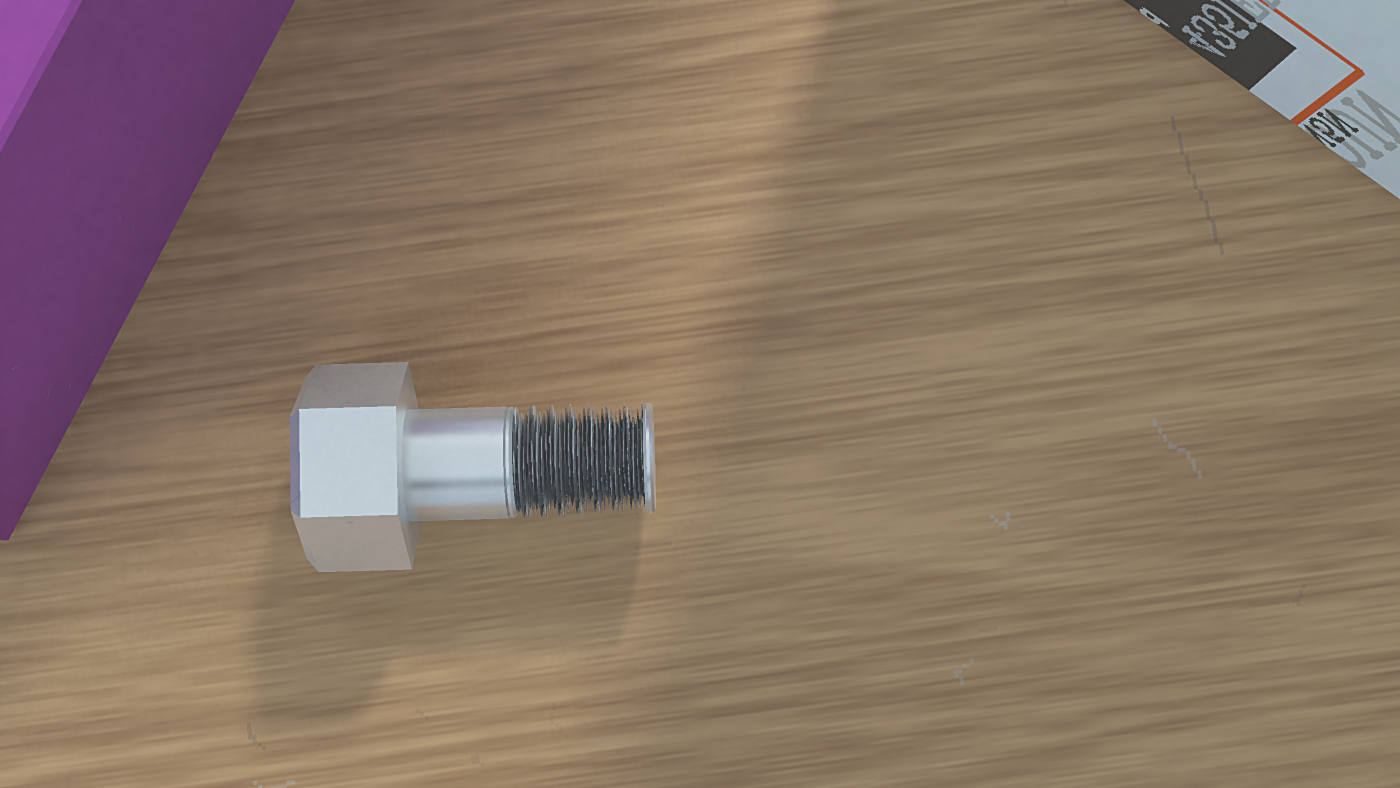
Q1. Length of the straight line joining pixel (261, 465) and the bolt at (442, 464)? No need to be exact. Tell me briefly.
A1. 35 millimetres or so.

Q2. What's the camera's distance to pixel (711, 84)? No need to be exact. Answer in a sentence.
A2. I'd estimate 302 millimetres.

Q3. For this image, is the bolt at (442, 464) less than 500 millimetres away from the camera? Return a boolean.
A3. true

